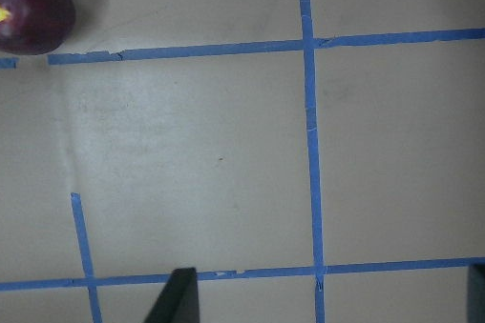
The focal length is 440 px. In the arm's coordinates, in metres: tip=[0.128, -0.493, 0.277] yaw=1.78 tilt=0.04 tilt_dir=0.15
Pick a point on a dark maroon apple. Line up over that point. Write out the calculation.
Dark maroon apple: at (32, 15)
Where the gripper would land: (310, 131)
Gap right in the image: about -0.218 m
Gap up in the image: about 0.113 m
Image right, in the arm's axes = (cos(yaw), sin(yaw)) = (cos(1.78), sin(1.78)) = (-0.208, 0.978)
Image up, in the arm's axes = (-sin(yaw), cos(yaw)) = (-0.978, -0.208)
Move = gap right * image right + gap up * image up = -0.218 * (-0.208, 0.978) + 0.113 * (-0.978, -0.208) = (-0.065, -0.237) m
Goal = tip + move = (0.128, -0.493) + (-0.065, -0.237) = (0.063, -0.730) m
Distance to move = sqrt((-0.065)^2 + (-0.237)^2) = 0.246 m
Lined up already (within 0.02 m)? 0.246 >= 0.02, so no
